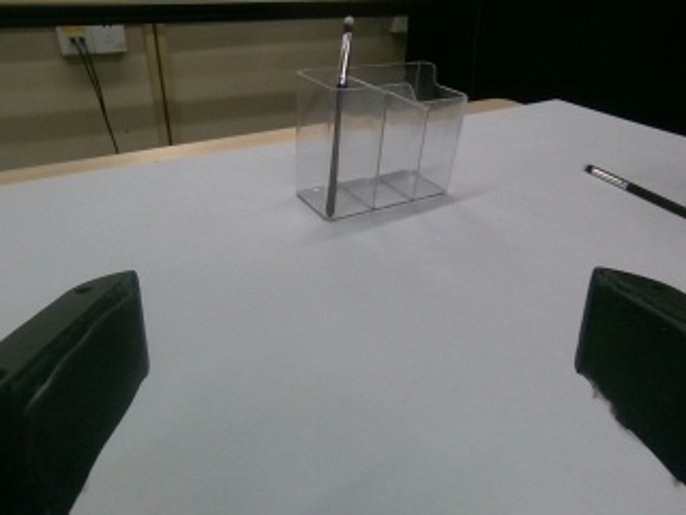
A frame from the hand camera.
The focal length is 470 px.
With the gripper opened to 6cm, will the organizer at (376, 125) fit between the fingers?
=> No
The organizer at (376, 125) is how far from the camera? Reply in plain English.
=> The depth of the organizer at (376, 125) is 33.5cm.
